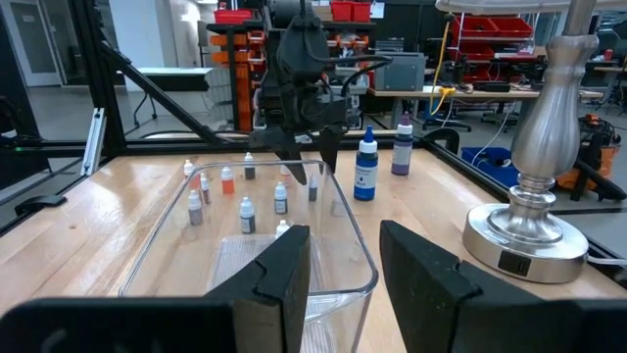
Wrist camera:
Need to know the nearer one: pixel (x=177, y=46) or pixel (x=276, y=223).
[1] pixel (x=276, y=223)
[2] pixel (x=177, y=46)
-> 1
From the camera's point of view, which is nearer: pixel (x=488, y=158) or pixel (x=470, y=31)?
[1] pixel (x=488, y=158)
[2] pixel (x=470, y=31)
-> 1
Checking: how far is pixel (x=148, y=105) from my camera right now?
[1] 4.17 m
[2] 1.93 m
-> 1
Does pixel (x=600, y=60) or pixel (x=362, y=206) sit farther from the camera?
[1] pixel (x=362, y=206)
[2] pixel (x=600, y=60)
-> 2
